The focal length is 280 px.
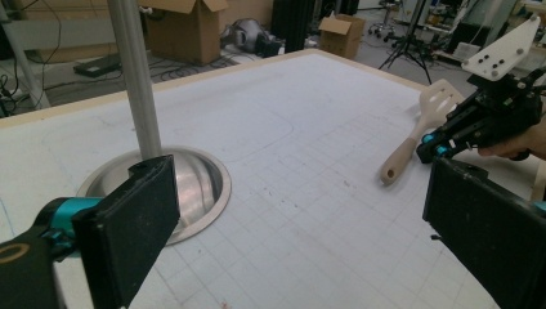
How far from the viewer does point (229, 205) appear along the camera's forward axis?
28.3 cm

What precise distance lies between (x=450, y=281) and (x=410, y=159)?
0.575 feet

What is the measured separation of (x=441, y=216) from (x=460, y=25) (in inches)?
146.93

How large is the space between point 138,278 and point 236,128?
13.42 inches

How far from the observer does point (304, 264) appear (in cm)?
23.7

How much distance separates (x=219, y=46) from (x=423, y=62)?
1.837 m

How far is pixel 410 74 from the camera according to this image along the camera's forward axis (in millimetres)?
2578

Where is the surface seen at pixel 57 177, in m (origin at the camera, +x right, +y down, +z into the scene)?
(-0.227, 0.024, 0.291)

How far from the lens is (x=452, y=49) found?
3.010 meters

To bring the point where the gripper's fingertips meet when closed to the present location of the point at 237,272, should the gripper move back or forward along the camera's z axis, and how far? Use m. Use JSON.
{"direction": "forward", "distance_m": 0.112}

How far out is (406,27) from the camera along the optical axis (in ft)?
11.667

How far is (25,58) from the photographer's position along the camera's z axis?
4.825 feet

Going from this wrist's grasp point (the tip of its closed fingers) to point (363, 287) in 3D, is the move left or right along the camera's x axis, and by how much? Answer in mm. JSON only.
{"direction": "right", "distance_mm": 64}

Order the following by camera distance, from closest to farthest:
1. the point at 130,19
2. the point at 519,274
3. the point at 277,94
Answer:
1. the point at 519,274
2. the point at 130,19
3. the point at 277,94

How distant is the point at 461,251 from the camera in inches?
3.08

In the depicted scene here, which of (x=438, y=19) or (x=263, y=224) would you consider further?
(x=438, y=19)

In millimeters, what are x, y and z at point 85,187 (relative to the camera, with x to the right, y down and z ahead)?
(-188, 33, 278)

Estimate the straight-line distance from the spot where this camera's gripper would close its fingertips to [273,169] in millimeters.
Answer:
221

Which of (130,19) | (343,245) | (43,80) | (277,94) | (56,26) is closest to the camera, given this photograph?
(130,19)

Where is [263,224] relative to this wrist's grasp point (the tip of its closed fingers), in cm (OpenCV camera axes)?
(-1.9, 6.0, 15.3)

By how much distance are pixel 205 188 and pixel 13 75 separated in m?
2.137

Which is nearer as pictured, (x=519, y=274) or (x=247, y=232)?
(x=519, y=274)

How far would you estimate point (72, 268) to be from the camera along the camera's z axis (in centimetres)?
21.5

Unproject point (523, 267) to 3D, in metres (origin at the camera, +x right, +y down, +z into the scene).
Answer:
(0.054, 0.024, 0.060)

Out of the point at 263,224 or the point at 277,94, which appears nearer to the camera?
the point at 263,224

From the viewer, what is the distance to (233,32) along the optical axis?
2.388 metres

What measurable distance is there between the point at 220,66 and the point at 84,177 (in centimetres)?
202.8
